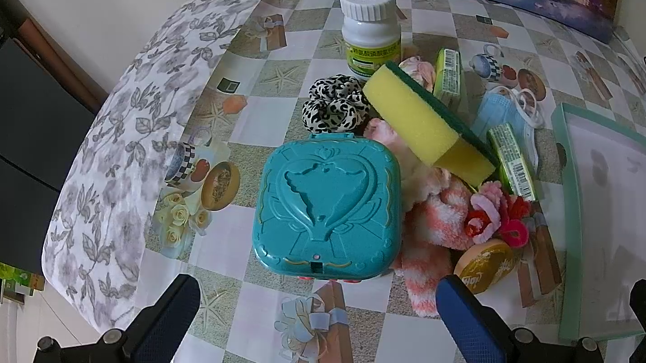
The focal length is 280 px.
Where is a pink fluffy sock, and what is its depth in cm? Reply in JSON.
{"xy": [427, 230], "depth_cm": 16.0}
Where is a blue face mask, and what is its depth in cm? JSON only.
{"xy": [506, 113], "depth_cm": 21.0}
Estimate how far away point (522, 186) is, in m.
0.16
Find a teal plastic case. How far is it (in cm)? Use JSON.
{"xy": [327, 203], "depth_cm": 14.5}
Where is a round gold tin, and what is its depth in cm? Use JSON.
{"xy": [485, 264], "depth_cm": 16.0}
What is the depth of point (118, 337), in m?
0.06
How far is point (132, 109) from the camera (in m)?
0.38
